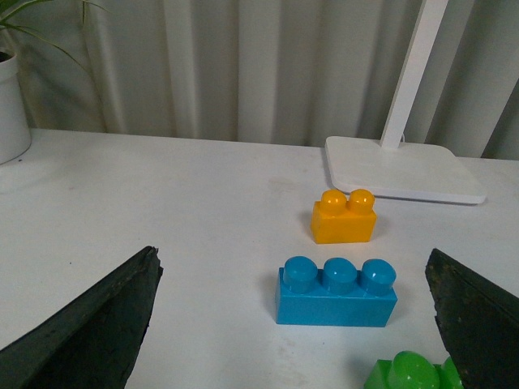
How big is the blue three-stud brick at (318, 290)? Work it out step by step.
True span ~ 9.7 cm
Edges: (277, 289), (395, 293)
Span in the image = sqrt((395 - 277)**2 + (293 - 289)**2) = 118 px
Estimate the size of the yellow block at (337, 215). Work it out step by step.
True span ~ 6.9 cm
Edges: (312, 216), (375, 215)
Span in the image = sqrt((375 - 312)**2 + (216 - 215)**2) = 63 px
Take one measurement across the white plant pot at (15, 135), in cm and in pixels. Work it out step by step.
True span ~ 15.0 cm
Edges: (15, 56), (15, 157)
Span in the image = 157 - 56 = 101 px
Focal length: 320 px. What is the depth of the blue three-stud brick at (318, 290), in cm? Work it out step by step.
Depth = focal length * true span / span in the image = 320 * 9.7 / 118 = 26.3 cm
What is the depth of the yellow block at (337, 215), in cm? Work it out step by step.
Depth = focal length * true span / span in the image = 320 * 6.9 / 63 = 35.0 cm
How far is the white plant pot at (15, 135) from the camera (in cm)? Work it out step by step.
Depth = focal length * true span / span in the image = 320 * 15.0 / 101 = 47.5 cm
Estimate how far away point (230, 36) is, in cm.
58.2
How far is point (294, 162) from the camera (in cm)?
53.8
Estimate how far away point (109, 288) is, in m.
0.077
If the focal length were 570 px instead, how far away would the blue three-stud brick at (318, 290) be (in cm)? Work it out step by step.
Depth = focal length * true span / span in the image = 570 * 9.7 / 118 = 46.9 cm
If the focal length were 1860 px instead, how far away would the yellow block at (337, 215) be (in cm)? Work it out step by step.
Depth = focal length * true span / span in the image = 1860 * 6.9 / 63 = 203.7 cm
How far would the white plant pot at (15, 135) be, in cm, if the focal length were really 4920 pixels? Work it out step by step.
Depth = focal length * true span / span in the image = 4920 * 15.0 / 101 = 730.7 cm
